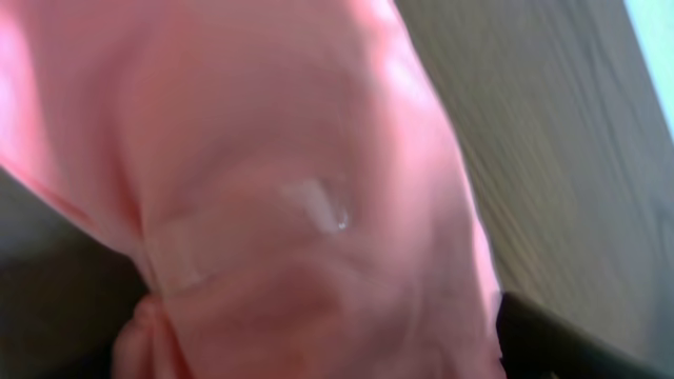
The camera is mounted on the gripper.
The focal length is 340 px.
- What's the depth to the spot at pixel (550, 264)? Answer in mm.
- 212 millimetres.
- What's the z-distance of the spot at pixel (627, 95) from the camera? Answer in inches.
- 11.9 inches.
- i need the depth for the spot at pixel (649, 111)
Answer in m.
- 0.331 metres.
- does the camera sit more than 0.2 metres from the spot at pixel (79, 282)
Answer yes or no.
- No.
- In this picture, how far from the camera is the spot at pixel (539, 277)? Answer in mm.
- 204 millimetres.
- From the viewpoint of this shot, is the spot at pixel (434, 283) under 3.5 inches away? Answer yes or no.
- No.
